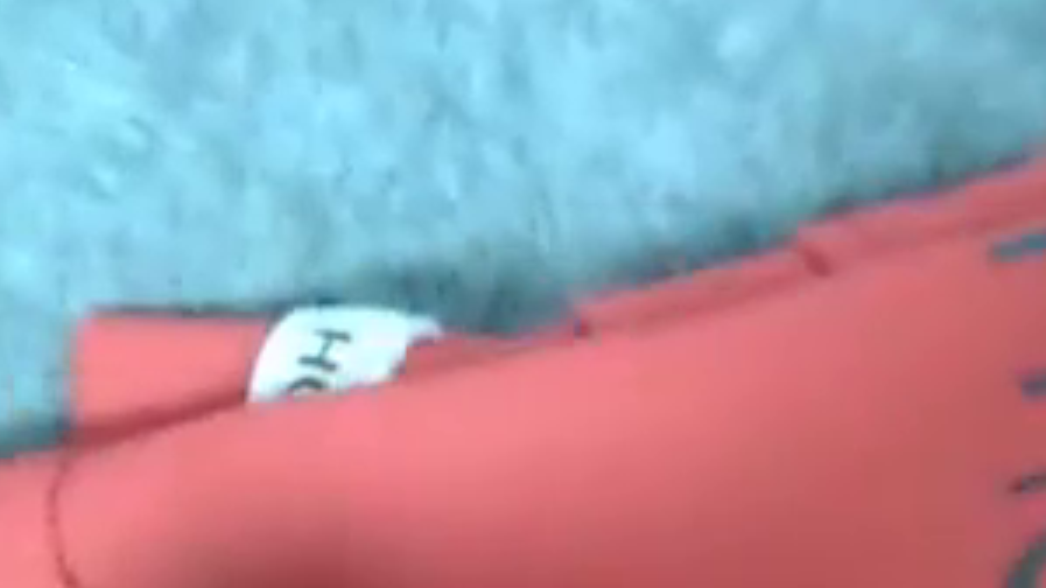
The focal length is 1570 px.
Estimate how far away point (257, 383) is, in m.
0.118
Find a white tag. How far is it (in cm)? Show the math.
Location: (320, 351)
Edges: (258, 358), (438, 334)
Apparent size = √((438 − 258)² + (358 − 334)²) = 182 px
True size ≈ 1.4 cm
Distance from the camera = focal length × true size ÷ apparent size = 1570 × 1.4 ÷ 182 = 12.1 cm
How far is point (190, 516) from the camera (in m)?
0.116
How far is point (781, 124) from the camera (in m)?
0.117
